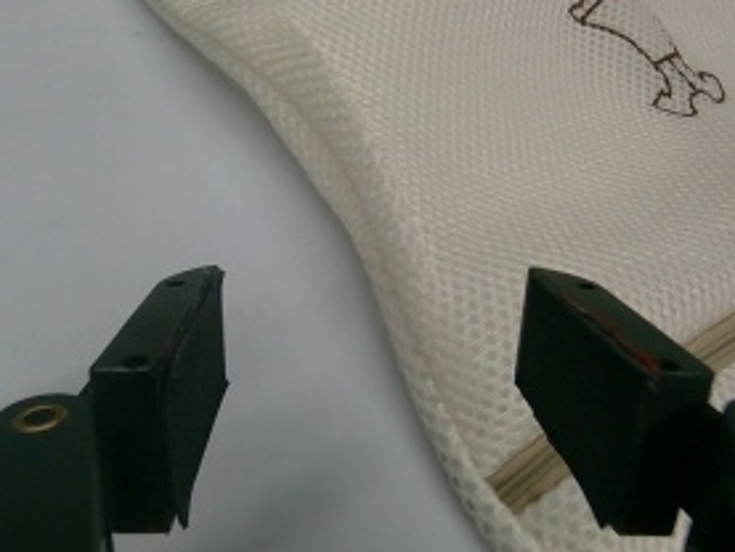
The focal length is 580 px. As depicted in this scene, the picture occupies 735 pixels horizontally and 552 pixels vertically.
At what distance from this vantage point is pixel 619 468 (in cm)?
7.7

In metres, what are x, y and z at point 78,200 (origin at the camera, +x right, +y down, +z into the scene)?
(-0.090, -0.023, 0.171)

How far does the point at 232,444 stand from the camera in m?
0.14

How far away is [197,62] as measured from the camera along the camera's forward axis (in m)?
0.22

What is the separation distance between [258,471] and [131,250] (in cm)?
7.5

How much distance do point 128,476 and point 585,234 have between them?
0.18 metres

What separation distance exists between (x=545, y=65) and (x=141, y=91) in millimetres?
158

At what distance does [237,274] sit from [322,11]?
0.10 metres

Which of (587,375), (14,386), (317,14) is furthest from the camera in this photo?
(317,14)

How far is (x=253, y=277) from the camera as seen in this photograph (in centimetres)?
17.1

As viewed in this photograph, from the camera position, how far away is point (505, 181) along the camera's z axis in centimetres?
20.5

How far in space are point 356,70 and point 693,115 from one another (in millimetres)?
160

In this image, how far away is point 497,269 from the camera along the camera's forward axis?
180 millimetres

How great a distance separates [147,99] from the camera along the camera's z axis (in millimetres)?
201

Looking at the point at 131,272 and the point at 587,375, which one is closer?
the point at 587,375

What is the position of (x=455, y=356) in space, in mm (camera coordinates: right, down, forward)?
(24, 22, 161)

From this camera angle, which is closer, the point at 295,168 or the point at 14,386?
the point at 14,386

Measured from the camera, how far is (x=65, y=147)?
7.12 inches

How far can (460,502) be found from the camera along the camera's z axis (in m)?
0.15

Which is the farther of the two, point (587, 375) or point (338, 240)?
point (338, 240)

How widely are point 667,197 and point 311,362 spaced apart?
15.5 cm

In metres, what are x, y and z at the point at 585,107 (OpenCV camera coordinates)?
(0.087, -0.068, 0.239)

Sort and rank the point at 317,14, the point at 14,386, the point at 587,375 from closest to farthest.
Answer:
the point at 587,375, the point at 14,386, the point at 317,14
